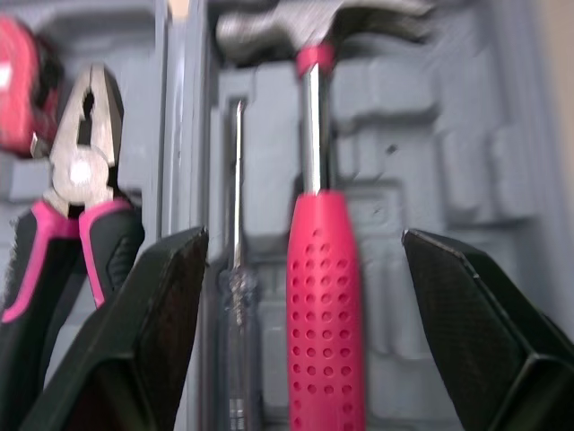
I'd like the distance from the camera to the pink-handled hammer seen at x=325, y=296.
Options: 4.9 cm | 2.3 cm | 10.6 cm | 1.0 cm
10.6 cm
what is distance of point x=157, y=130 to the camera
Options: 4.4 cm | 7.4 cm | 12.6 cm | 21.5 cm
12.6 cm
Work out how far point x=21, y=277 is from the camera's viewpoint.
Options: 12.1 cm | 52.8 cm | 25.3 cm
12.1 cm
